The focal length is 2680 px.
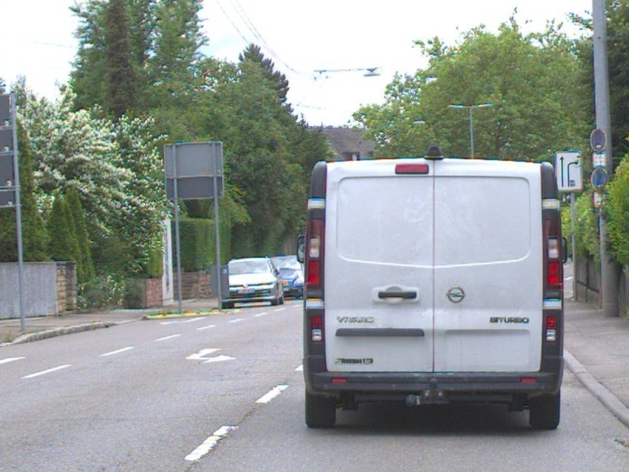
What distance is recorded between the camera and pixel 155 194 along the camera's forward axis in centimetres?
6952

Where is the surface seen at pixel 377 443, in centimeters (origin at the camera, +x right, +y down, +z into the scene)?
(42, 137, 1786)

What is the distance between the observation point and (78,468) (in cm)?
1608

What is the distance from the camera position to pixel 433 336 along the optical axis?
18.1 metres

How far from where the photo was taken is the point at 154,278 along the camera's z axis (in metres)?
72.8

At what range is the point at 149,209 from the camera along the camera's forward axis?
2902 inches

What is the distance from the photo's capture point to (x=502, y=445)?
17.8 m

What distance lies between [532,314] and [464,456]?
5.32 ft

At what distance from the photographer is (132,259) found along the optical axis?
229 ft

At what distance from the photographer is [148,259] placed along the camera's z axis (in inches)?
2761

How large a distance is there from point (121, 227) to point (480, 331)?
51.3 m

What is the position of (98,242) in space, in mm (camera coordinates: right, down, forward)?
(-5202, 168, 64955)

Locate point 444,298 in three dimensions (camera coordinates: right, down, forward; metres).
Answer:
(0.88, 0.42, 18.11)

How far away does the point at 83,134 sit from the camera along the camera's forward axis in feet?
222
